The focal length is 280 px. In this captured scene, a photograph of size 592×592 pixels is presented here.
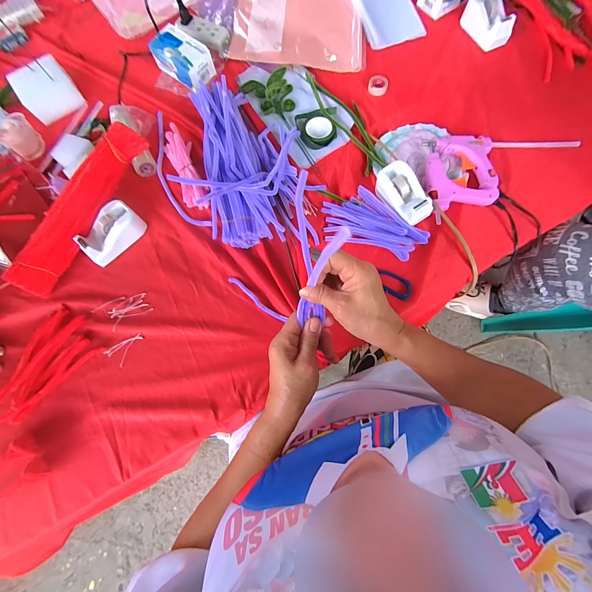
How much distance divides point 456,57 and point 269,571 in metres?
0.845

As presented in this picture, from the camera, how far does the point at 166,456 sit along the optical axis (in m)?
0.405

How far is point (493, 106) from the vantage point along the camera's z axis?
1.807 ft

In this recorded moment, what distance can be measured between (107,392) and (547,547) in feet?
1.667

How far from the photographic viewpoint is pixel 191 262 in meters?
0.478

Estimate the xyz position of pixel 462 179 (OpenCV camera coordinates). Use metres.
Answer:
(0.288, -0.202, 0.483)

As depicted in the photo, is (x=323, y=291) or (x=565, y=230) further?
(x=565, y=230)

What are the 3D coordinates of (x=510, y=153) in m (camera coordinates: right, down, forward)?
(0.402, -0.269, 0.525)

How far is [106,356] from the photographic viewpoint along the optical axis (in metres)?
0.439

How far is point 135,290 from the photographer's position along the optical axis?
47.5 cm

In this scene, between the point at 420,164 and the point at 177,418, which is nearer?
the point at 177,418

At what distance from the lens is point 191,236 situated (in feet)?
1.584

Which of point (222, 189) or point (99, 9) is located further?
point (99, 9)

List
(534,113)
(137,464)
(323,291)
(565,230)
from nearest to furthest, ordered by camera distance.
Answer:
(323,291), (137,464), (565,230), (534,113)

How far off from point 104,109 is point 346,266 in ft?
1.914

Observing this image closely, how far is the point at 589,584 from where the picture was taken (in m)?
0.111

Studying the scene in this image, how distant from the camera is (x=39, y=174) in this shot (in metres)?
0.515

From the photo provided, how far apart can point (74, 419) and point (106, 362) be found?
0.308 ft

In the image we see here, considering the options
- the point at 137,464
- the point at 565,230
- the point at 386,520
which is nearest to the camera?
the point at 386,520

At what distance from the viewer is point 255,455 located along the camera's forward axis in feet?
0.960

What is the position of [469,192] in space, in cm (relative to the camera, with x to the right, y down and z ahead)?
(29.3, -17.5, 47.3)

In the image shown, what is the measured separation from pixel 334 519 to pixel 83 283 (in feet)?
1.652

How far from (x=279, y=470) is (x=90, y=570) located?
45.51 inches
